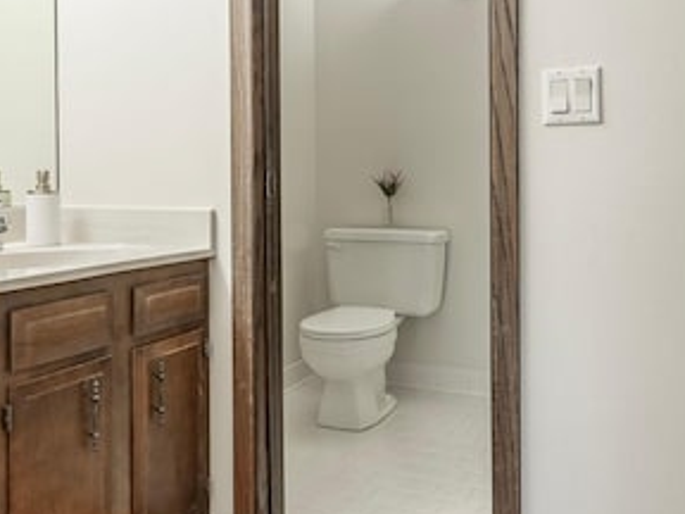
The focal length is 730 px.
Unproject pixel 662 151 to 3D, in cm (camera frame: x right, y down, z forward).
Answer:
(63, -21, 140)

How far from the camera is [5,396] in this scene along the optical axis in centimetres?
149

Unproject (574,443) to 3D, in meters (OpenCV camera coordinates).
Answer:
(0.49, 0.38, 1.55)

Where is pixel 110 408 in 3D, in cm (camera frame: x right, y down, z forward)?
(-52, 33, 172)

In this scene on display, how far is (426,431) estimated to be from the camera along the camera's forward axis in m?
2.53

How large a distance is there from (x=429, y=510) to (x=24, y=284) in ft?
4.16

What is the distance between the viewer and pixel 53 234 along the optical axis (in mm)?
2091

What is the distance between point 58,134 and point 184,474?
3.37ft

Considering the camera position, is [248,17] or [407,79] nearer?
[248,17]

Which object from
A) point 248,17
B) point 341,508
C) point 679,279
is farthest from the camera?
point 341,508

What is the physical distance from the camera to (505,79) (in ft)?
4.96

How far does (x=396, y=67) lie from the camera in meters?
2.34

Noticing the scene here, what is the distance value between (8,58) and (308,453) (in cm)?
151

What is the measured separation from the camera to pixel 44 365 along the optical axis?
1.56m

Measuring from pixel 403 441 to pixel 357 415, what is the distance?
0.17 m

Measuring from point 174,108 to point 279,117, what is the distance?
11.2 inches

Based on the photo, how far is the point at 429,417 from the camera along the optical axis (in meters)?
2.56

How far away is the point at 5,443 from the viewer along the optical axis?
4.89 feet

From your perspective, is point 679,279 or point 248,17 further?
point 248,17

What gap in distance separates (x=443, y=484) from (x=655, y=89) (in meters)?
1.37

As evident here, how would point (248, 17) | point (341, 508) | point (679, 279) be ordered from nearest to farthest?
point (679, 279), point (248, 17), point (341, 508)

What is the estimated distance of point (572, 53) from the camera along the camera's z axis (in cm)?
145

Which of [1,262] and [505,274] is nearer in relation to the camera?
[505,274]
